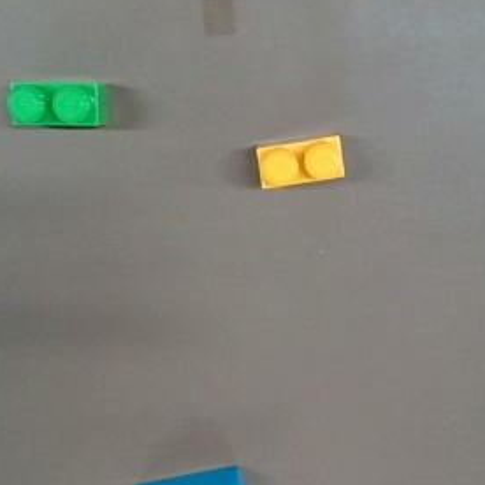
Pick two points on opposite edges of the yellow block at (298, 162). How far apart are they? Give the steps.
True span ≈ 6.1 cm
Edge pixels: (258, 168), (342, 156)
Span in the image = √((342 − 258)² + (168 − 156)²) = 85 px
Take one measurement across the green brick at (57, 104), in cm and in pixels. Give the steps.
True span ≈ 3.2 cm
Edge pixels: (57, 81), (57, 125)
Span in the image = 125 − 81 = 44 px
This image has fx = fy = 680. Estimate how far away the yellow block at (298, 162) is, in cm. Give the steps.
Depth = focal length × true span ÷ span in the image = 680 × 6.1 ÷ 85 = 48.8 cm
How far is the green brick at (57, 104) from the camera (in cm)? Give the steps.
Depth = focal length × true span ÷ span in the image = 680 × 3.2 ÷ 44 = 49.5 cm
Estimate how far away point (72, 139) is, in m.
0.535
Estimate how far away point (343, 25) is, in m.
0.516
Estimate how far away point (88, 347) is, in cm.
57.7
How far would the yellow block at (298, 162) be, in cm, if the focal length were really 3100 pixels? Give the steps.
Depth = focal length × true span ÷ span in the image = 3100 × 6.1 ÷ 85 = 222.5 cm
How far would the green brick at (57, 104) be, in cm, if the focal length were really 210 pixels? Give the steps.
Depth = focal length × true span ÷ span in the image = 210 × 3.2 ÷ 44 = 15.3 cm
